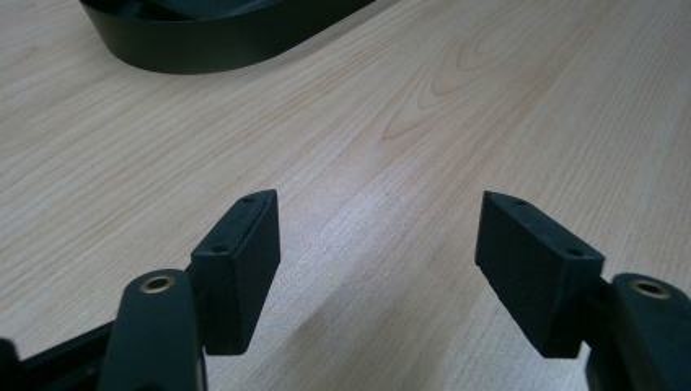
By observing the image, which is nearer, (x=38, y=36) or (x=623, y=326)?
(x=623, y=326)

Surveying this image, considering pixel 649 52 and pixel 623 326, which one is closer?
pixel 623 326

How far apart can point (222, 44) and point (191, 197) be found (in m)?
0.10

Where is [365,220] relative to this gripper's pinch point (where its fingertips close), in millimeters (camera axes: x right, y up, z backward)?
(-2, -3, -30)

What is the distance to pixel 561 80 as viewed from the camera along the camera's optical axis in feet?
0.66

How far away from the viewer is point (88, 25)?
24.0cm

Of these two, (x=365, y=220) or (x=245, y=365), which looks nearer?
(x=245, y=365)

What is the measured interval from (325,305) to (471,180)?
8.4 cm

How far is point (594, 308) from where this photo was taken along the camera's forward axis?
6.4cm

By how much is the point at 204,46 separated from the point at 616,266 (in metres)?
0.22

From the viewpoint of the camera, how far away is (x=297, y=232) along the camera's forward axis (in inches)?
5.53

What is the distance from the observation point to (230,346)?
0.231 feet

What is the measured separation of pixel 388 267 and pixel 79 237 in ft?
0.40

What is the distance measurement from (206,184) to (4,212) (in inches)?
3.23

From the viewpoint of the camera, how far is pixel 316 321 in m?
0.12

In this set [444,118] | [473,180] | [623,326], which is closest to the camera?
[623,326]

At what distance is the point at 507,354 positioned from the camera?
11.3 centimetres

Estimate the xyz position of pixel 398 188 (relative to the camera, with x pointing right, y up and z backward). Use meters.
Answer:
(0.023, 0.003, -0.154)

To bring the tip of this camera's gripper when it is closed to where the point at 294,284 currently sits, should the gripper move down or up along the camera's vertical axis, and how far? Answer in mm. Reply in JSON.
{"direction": "down", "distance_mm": 24}

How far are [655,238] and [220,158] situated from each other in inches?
7.29

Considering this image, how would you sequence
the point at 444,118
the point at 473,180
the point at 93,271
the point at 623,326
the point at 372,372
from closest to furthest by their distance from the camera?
1. the point at 623,326
2. the point at 372,372
3. the point at 93,271
4. the point at 473,180
5. the point at 444,118

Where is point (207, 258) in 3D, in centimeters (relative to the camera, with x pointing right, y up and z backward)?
(-2.6, -1.2, -6.6)

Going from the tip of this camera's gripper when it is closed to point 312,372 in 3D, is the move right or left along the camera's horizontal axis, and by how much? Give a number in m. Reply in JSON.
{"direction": "left", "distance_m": 0.020}

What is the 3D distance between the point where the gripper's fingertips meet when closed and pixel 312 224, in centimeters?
3.8

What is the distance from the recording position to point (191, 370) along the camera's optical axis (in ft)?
0.15

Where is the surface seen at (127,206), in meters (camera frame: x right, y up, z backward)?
(-0.092, -0.004, -0.148)

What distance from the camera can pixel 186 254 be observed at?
0.13m
